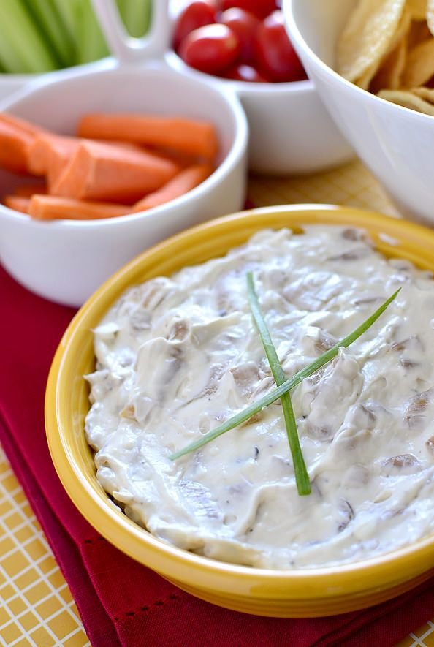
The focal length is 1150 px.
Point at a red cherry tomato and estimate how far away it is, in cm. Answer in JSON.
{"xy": [277, 51], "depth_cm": 49.2}
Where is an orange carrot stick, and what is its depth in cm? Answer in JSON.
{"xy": [153, 131], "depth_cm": 49.4}
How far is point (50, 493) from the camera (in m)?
0.409
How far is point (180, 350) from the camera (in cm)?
40.3
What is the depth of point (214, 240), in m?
0.446
